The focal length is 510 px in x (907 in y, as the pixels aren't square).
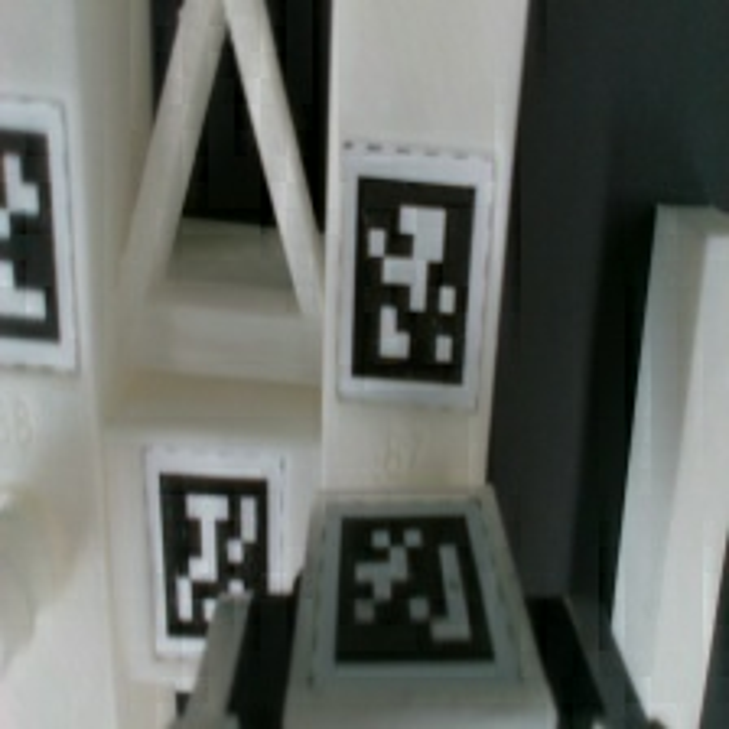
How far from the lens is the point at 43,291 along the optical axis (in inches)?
3.46

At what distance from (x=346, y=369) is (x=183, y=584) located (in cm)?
4.0

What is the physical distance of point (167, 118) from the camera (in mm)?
95

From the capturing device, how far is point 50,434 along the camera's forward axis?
92mm

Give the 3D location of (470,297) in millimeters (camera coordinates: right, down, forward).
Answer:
(17, -6, 88)

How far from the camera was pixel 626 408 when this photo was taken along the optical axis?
0.654 ft

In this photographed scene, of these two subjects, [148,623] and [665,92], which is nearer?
[148,623]

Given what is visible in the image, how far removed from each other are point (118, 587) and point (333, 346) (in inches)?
1.98

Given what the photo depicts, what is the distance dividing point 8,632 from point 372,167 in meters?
0.074

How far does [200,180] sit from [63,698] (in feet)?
0.358

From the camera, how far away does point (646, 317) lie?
7.54 inches

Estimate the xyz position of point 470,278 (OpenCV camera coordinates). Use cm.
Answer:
(1.7, -0.8, 8.7)

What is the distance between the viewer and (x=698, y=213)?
0.587ft

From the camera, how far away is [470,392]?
91 mm

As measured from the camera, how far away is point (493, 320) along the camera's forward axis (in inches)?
3.49

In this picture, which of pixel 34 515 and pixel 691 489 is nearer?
pixel 34 515

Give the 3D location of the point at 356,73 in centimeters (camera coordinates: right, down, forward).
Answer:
(-0.2, -2.5, 8.2)

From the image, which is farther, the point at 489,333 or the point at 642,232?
the point at 642,232

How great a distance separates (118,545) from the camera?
9.8 cm

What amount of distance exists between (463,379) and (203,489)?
0.049 metres

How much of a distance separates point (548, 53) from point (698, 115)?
0.055 m
